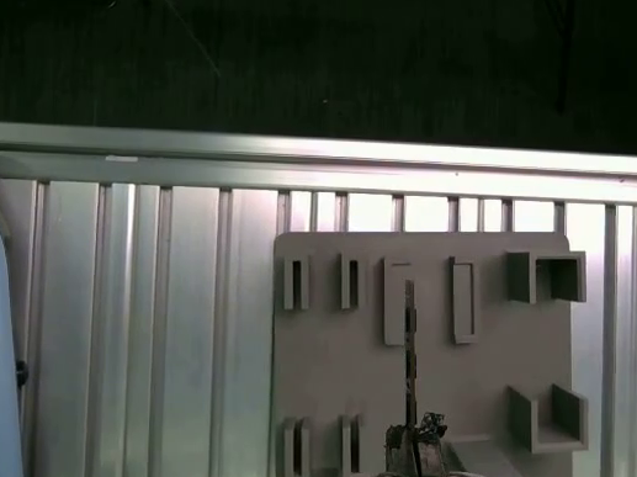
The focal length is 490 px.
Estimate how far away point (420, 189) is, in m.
0.341
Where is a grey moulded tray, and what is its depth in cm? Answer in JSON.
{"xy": [495, 293], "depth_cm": 33.9}
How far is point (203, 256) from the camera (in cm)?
32.6
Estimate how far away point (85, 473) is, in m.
0.316
